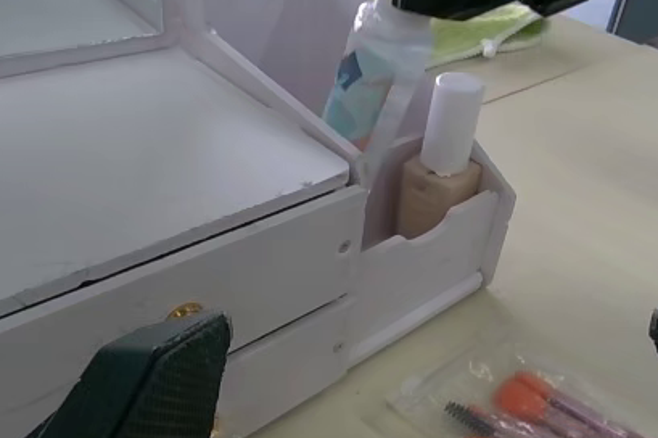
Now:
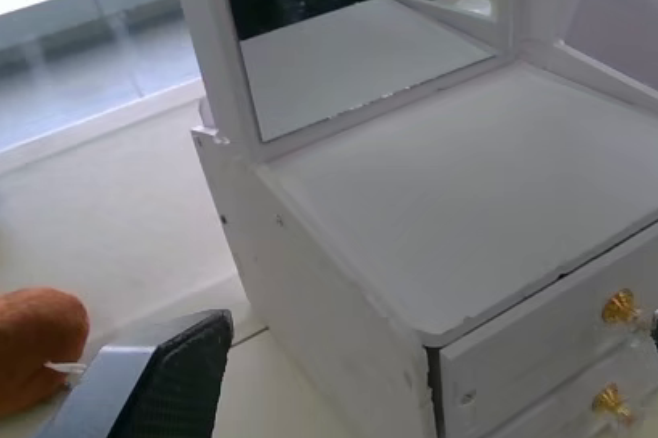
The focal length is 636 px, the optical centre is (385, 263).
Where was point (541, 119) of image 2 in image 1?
[159, 110]
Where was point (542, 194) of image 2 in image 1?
[109, 188]
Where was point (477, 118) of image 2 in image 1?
[87, 100]
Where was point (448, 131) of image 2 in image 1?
[46, 110]
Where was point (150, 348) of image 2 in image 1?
on the gripper
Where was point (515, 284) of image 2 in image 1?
[10, 288]
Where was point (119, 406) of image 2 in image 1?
on the gripper
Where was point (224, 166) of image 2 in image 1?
out of view
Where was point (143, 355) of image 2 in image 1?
on the gripper
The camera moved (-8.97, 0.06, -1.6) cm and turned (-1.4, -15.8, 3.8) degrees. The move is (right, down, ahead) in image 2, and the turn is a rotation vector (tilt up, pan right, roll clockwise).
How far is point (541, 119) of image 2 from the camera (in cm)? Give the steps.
Same point in image 1: (159, 110)
Lens distortion: small
With the camera's turn undone = (159, 110) rotated by (1.4, 15.8, -3.8) degrees = (333, 112)
Parallax in x = 333 - 541 = -208 px
Pixels from centre = 333 - 385 = -52 px
Depth = (focal length × move right - pixels from centre × move ahead) / parallax = (636 × (-8.97) - (-52) × (-1.6)) / (-208) = (-5704.92 - 83.2) / (-208) = -5788.12 / (-208) = 27.8 cm
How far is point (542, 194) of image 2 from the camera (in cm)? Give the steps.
Same point in image 1: (109, 188)
Lens distortion: small
With the camera's turn undone = (109, 188) rotated by (1.4, 15.8, -3.8) degrees = (294, 190)
Parallax in x = 294 - 542 = -248 px
Pixels from centre = 294 - 385 = -91 px
Depth = (focal length × move right - pixels from centre × move ahead) / parallax = (636 × (-8.97) - (-91) × (-1.6)) / (-248) = (-5704.92 - 145.6) / (-248) = -5850.52 / (-248) = 23.6 cm
